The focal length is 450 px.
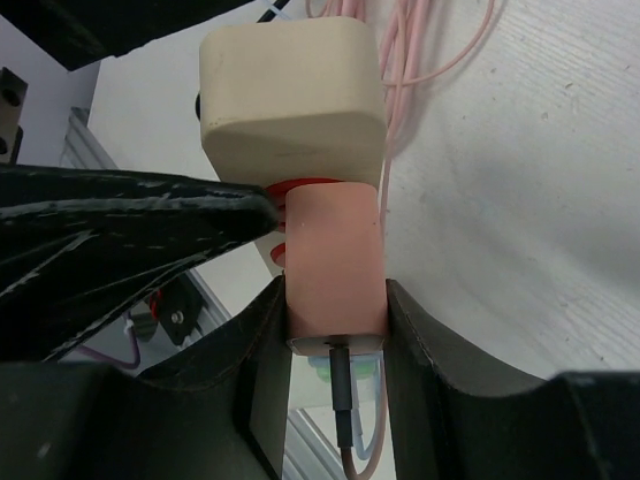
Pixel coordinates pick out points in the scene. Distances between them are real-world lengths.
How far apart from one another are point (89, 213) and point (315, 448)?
1.125ft

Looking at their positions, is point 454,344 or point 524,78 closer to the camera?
point 454,344

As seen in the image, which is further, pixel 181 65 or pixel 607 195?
pixel 181 65

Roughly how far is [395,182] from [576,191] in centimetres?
11.5

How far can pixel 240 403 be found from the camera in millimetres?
72

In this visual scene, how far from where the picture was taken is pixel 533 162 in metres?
0.246

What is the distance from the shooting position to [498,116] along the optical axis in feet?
0.846

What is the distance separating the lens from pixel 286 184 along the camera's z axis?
4.92 inches

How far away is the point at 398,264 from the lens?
0.312m

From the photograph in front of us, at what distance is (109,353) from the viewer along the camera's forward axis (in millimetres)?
591

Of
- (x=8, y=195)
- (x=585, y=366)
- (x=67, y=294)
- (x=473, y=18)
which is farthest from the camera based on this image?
(x=473, y=18)

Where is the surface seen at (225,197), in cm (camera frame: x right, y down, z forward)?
(-1.9, -0.9, 9.3)

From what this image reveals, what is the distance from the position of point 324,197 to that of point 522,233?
0.173m

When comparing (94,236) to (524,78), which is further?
(524,78)

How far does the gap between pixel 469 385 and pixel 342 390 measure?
0.061 m

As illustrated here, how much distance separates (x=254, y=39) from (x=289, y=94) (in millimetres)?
17

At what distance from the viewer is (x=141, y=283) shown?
10.9 cm

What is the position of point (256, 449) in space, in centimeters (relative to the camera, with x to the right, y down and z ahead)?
(-1.2, 3.9, 8.4)

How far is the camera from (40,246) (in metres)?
0.090

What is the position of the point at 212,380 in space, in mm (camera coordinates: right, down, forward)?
(-17, 22, 72)

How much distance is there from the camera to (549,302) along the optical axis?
246 mm

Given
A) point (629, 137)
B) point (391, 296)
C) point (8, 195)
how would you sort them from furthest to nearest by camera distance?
1. point (629, 137)
2. point (391, 296)
3. point (8, 195)

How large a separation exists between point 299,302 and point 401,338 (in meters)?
0.028
